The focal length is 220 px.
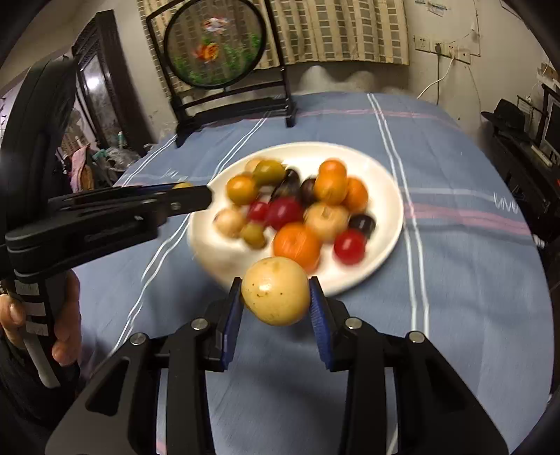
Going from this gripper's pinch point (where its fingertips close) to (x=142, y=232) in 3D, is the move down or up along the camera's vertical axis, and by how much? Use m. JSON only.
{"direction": "up", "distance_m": 0.035}

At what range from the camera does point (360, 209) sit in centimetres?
23.1

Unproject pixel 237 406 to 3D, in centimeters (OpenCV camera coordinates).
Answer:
(-3.4, 14.8, 13.3)

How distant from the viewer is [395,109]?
41.7 centimetres

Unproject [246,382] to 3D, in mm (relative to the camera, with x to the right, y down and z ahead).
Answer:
(-26, 130, 148)

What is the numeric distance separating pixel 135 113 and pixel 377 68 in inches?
66.17

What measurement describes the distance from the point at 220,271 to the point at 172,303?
76 millimetres

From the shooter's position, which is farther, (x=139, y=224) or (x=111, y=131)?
(x=111, y=131)

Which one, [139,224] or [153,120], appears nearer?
[139,224]

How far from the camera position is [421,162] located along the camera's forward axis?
0.277 metres

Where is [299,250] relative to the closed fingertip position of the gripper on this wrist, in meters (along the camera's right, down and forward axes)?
(0.017, -0.018, 0.055)

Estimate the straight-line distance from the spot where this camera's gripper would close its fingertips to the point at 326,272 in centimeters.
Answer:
8.7

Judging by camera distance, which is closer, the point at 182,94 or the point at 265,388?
the point at 265,388

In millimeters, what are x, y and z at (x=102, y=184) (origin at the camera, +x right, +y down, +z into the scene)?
(-1805, -465, 1640)

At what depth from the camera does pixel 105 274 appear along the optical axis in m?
0.267

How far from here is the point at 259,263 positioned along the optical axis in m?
0.112

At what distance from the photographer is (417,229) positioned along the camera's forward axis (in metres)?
0.208

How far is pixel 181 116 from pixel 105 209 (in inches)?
25.18

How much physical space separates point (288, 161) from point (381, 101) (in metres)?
0.387

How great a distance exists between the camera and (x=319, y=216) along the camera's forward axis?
21.4 centimetres

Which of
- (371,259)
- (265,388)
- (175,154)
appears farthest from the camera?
(175,154)

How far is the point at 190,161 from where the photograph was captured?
44.7 cm

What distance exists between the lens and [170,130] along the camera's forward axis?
112.4 centimetres

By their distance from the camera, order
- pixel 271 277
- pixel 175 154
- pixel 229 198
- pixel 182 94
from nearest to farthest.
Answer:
pixel 271 277, pixel 229 198, pixel 175 154, pixel 182 94

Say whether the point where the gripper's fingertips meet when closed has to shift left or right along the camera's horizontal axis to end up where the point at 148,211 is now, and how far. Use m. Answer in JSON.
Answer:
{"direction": "left", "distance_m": 0.061}

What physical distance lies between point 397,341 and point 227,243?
217mm

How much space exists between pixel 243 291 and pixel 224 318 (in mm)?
25
